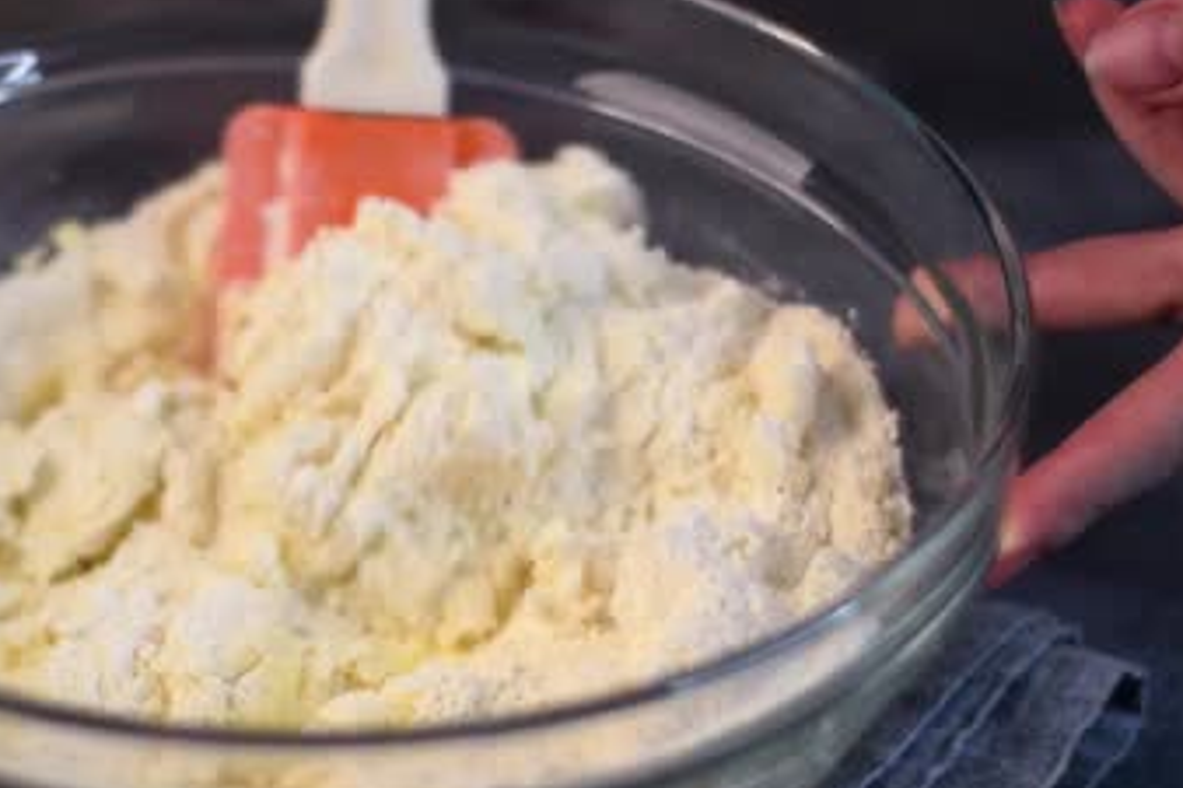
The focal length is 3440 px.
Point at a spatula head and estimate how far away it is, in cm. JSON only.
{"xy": [334, 173], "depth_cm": 65.3}
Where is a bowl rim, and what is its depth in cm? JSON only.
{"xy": [260, 740], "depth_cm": 49.0}
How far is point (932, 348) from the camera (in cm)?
62.4
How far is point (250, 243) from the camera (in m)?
0.656
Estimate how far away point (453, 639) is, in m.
0.584
